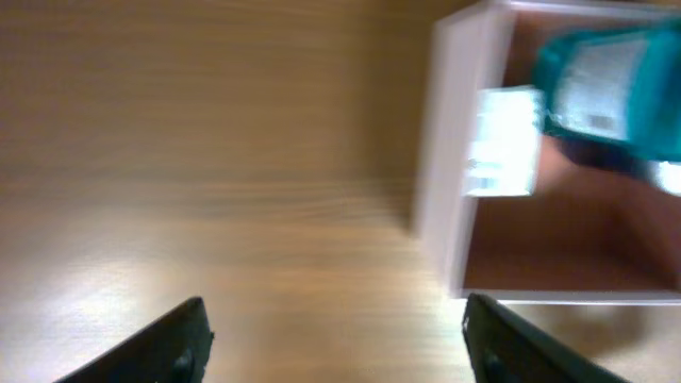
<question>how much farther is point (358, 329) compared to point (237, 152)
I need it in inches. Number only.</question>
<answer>2.4</answer>
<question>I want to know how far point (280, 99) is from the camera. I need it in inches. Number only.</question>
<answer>11.1</answer>
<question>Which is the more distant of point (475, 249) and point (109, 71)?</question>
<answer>point (475, 249)</answer>
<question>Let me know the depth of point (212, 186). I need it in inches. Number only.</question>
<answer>11.9</answer>
